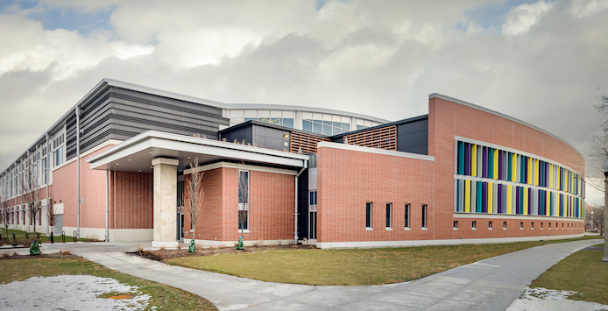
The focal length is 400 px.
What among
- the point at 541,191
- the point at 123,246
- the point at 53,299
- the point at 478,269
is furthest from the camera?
the point at 541,191

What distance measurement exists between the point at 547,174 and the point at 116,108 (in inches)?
1835

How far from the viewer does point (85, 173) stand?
36727 millimetres

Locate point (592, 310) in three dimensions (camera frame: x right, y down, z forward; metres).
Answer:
(7.07, 3.80, 10.09)

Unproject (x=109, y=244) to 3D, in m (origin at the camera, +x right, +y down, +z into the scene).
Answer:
(-13.88, 6.39, 28.17)

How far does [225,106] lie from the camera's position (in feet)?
132

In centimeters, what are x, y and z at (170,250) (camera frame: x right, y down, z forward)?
(-751, 537, 2226)

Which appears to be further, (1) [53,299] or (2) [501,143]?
(2) [501,143]

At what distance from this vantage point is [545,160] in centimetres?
4650

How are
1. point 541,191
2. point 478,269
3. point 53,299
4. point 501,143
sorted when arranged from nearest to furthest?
point 53,299
point 478,269
point 501,143
point 541,191

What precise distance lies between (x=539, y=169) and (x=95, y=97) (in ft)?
153

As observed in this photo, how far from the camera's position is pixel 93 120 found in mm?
35446

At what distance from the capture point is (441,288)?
12.8m

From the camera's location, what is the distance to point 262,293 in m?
11.6

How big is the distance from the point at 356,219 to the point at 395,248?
338cm

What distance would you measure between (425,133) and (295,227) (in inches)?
506

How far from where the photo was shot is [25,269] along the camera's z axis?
51.2 ft

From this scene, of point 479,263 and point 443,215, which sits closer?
point 479,263

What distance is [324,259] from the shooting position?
64.4 ft

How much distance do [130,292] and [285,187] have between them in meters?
19.1

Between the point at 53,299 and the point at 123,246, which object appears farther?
the point at 123,246

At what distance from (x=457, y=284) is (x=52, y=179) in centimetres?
5008

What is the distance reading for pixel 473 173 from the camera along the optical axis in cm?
3559
